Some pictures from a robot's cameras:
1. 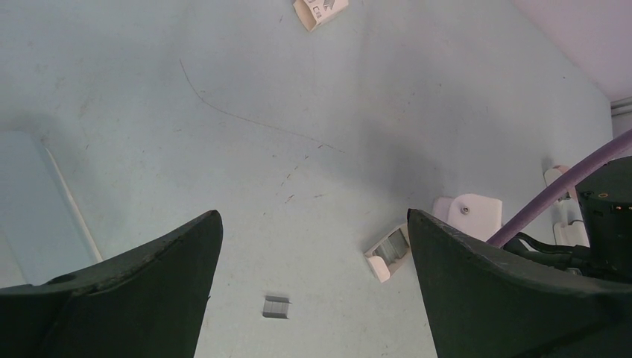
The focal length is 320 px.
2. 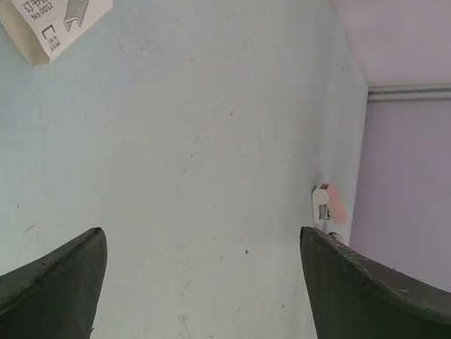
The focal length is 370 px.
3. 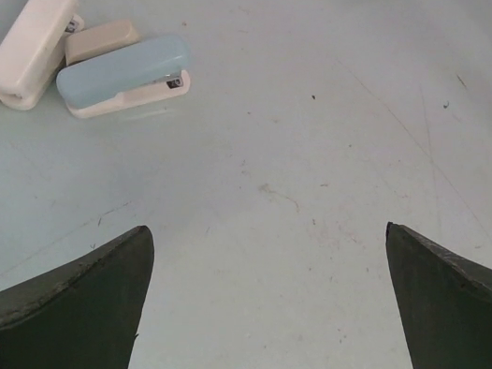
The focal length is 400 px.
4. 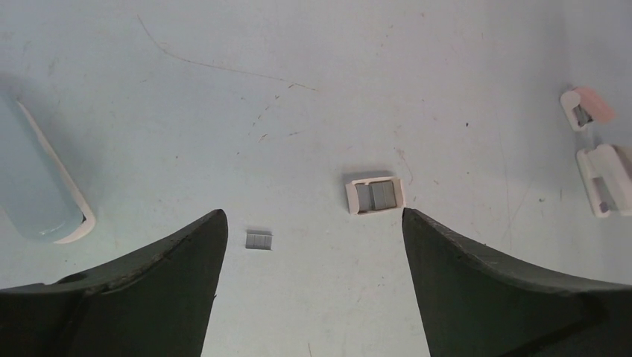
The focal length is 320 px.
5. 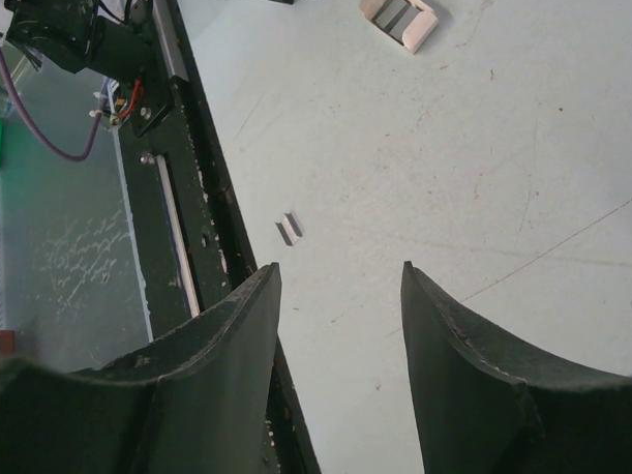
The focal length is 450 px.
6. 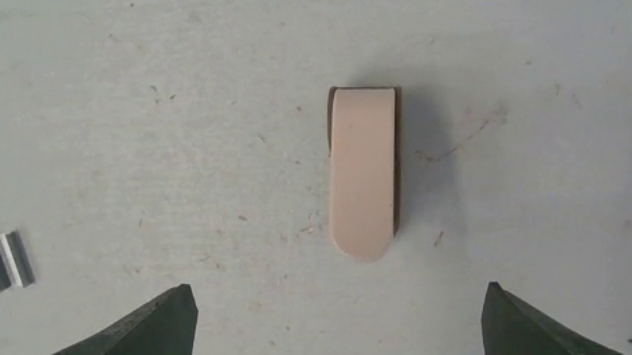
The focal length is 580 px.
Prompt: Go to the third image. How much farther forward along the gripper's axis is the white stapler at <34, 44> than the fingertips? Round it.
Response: 8 in more.

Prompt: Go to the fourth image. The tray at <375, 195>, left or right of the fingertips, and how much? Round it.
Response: Maybe 2 in right.

